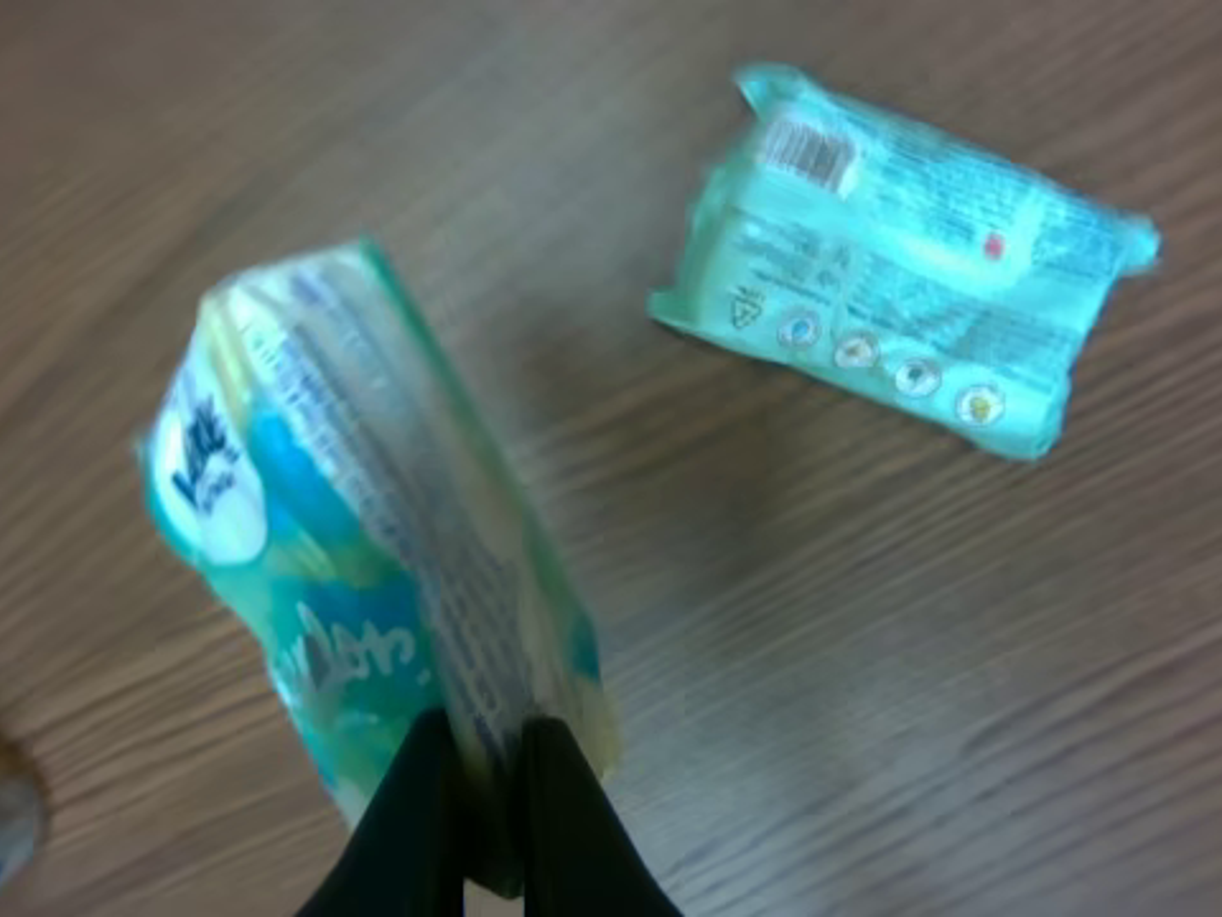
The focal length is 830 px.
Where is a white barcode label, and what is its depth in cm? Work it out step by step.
Pixel: (803, 151)
Edges: (763, 135), (849, 169)
Span in pixels = √((849 − 763)² + (169 − 135)²) = 92 px
Actual span ≈ 2.6 cm
Distance from the camera = focal length × actual span ÷ span in pixels = 830 × 2.6 ÷ 92 = 23.5 cm
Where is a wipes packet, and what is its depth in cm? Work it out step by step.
Pixel: (897, 266)
Edges: (705, 187), (1083, 338)
Span in pixels = √((1083 − 705)² + (338 − 187)²) = 407 px
Actual span ≈ 11.4 cm
Distance from the camera = focal length × actual span ÷ span in pixels = 830 × 11.4 ÷ 407 = 23.2 cm
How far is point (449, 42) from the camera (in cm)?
25.9
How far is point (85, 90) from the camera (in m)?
0.274
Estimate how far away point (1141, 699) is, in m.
0.271
